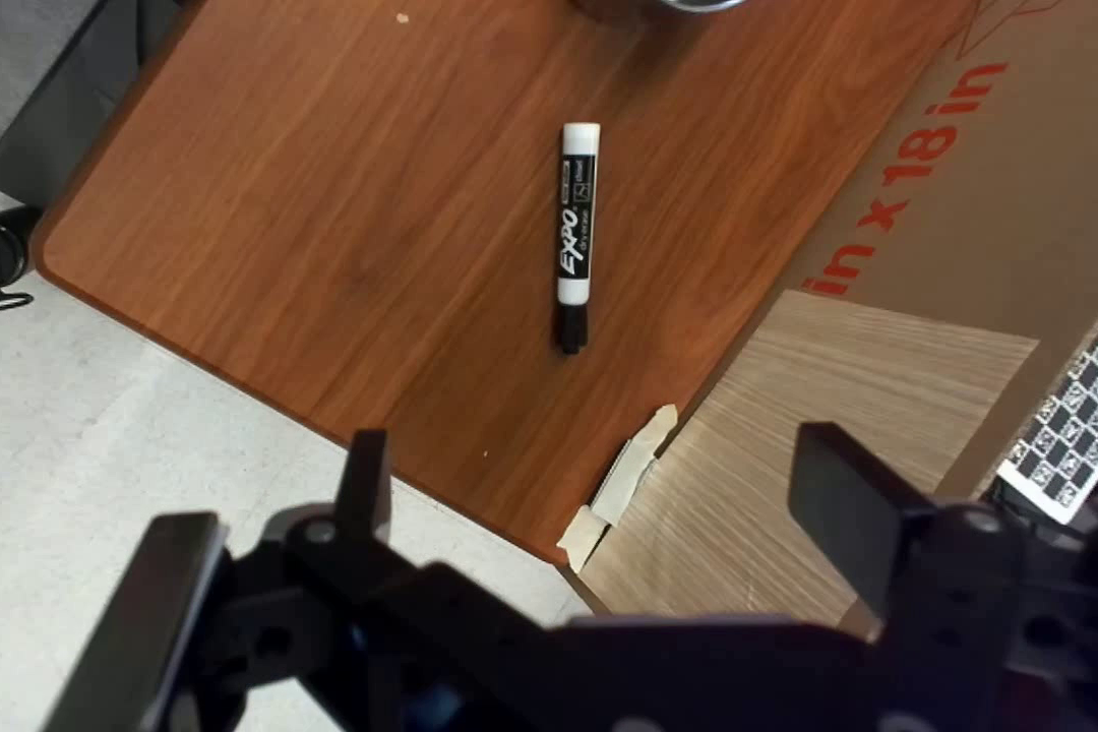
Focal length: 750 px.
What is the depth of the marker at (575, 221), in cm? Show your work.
True size ~ 11.9 cm
Edges: (569, 354), (581, 123)
Size in pixels = sqrt((581 - 569)**2 + (354 - 123)**2) = 231 px
Depth = focal length * true size / size in pixels = 750 * 11.9 / 231 = 38.6 cm
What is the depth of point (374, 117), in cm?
35.2
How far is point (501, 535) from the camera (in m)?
0.43
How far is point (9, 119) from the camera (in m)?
0.32
